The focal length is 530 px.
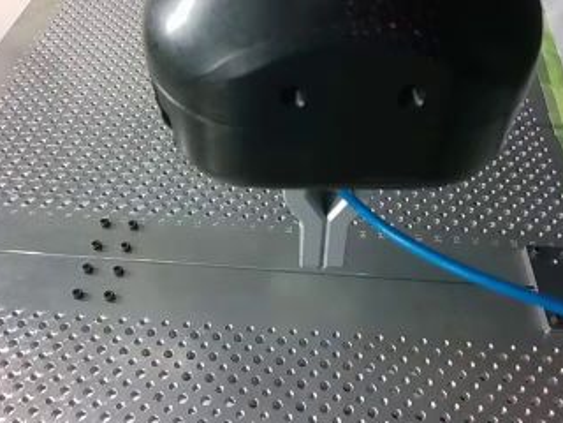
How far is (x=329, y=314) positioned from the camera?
50.6cm

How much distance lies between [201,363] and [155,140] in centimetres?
31.3

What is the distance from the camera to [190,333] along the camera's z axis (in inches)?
19.27

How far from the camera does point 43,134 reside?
2.207 ft

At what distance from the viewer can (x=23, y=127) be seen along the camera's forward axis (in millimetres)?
680

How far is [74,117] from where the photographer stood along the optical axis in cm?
69.7

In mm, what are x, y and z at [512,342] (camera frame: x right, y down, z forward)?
(214, 121, 491)

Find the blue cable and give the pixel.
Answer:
[468,272]

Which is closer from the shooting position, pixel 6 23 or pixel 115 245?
pixel 115 245

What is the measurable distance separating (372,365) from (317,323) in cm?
6.3

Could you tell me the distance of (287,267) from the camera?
1.783 feet

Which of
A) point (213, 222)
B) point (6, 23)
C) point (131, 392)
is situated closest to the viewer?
point (131, 392)

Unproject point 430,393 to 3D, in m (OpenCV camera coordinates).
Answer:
(0.128, 0.157, 0.456)

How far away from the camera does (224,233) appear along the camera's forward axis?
57.2 cm

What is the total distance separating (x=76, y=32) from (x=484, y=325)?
0.716 metres

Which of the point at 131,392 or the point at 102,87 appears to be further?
the point at 102,87

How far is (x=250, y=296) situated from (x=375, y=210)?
17.8 cm

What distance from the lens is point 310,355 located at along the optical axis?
0.477 meters
